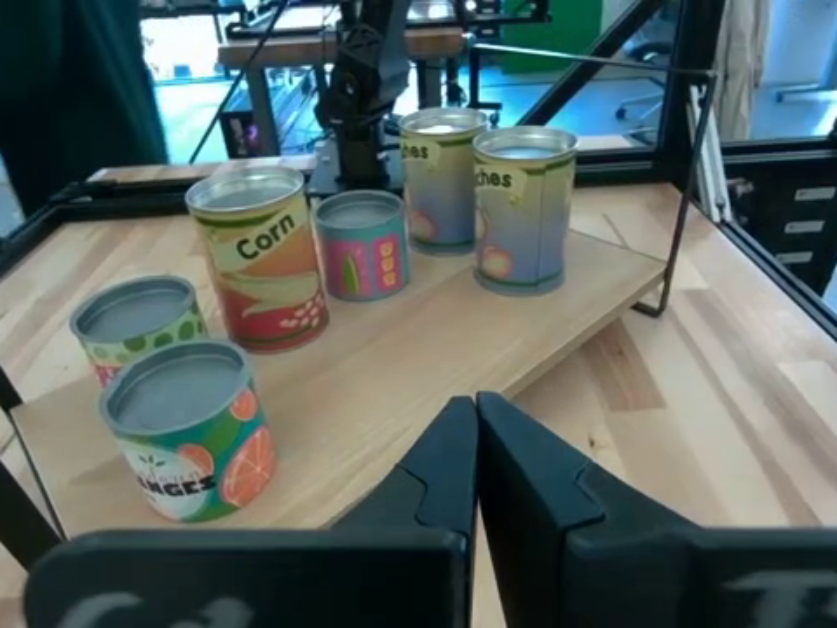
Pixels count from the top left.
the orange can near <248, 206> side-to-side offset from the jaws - 10.3 centimeters to the left
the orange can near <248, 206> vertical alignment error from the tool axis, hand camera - 0.9 centimeters up
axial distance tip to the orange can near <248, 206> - 20.9 centimeters
